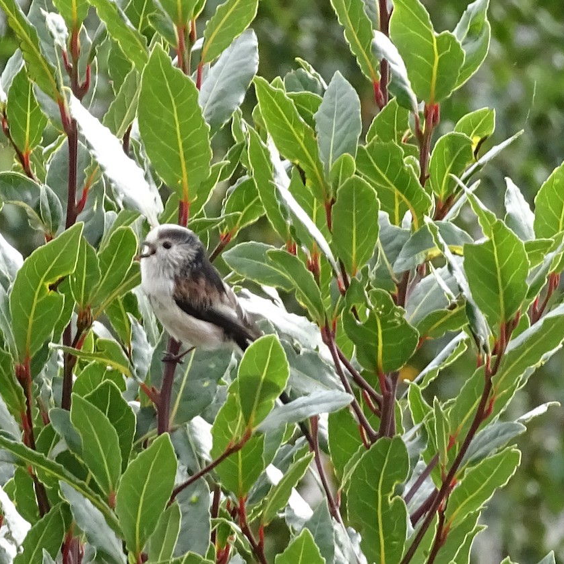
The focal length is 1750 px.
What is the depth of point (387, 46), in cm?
69.5
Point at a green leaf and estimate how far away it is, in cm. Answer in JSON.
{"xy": [173, 128], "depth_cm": 65.2}
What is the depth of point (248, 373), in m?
0.628
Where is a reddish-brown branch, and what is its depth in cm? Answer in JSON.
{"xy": [211, 465], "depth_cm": 63.7}
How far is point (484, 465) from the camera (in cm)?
66.9
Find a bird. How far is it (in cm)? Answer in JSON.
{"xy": [191, 293], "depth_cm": 86.2}
